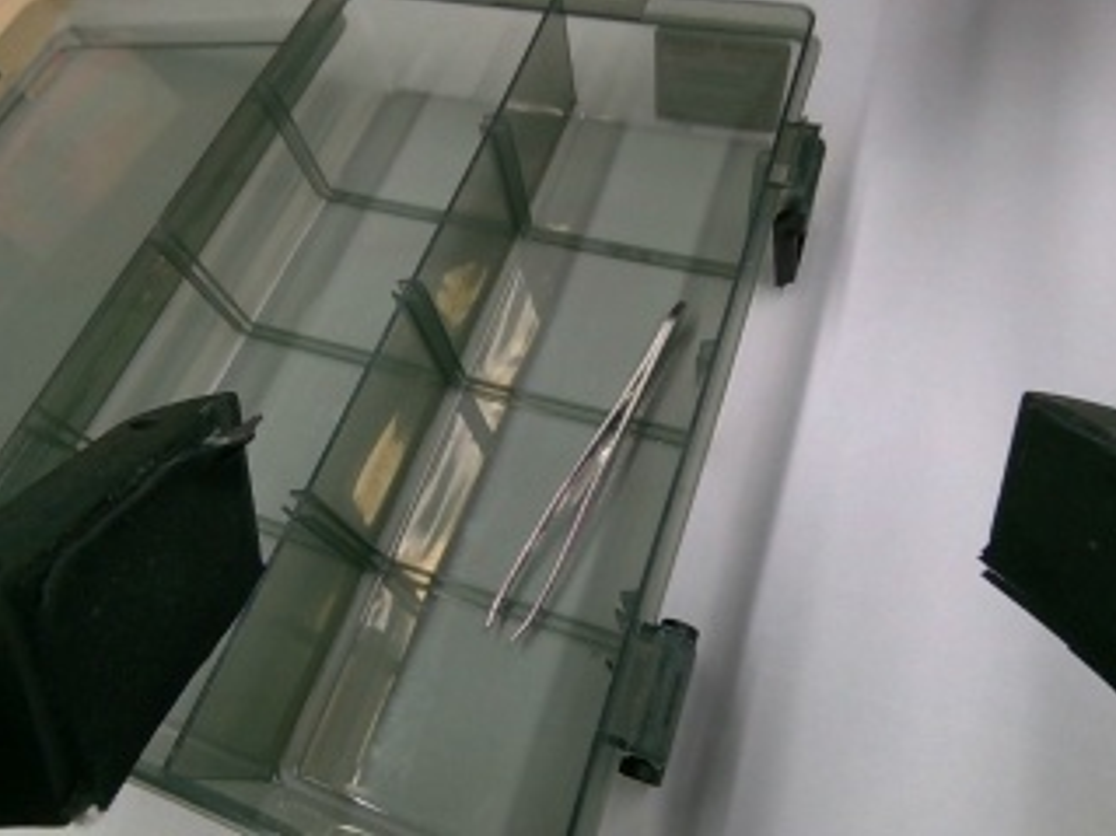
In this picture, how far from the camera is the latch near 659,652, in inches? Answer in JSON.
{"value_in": 4.9}
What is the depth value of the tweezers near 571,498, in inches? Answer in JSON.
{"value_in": 6.8}
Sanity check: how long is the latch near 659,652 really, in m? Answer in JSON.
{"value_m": 0.026}
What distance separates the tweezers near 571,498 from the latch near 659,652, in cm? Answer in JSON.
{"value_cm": 5.4}
